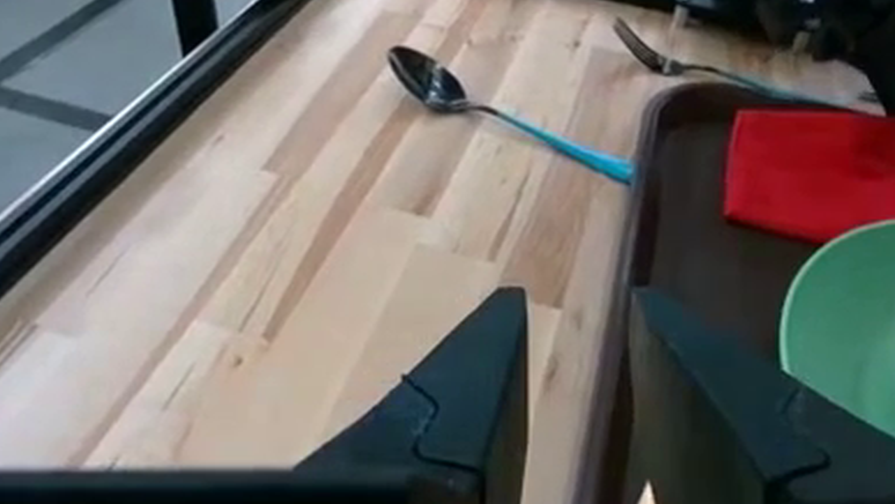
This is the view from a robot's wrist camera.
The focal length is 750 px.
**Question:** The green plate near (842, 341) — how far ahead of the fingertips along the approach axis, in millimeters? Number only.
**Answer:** 248

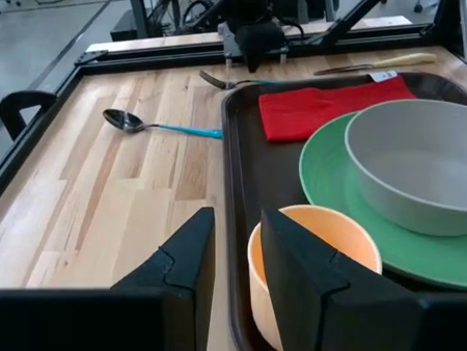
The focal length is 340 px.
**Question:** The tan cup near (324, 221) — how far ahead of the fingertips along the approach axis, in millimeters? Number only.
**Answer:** 131

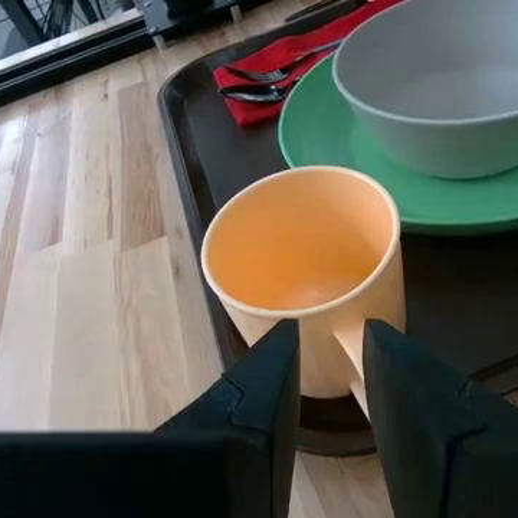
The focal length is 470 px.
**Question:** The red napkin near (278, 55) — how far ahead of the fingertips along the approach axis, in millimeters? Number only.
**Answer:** 437

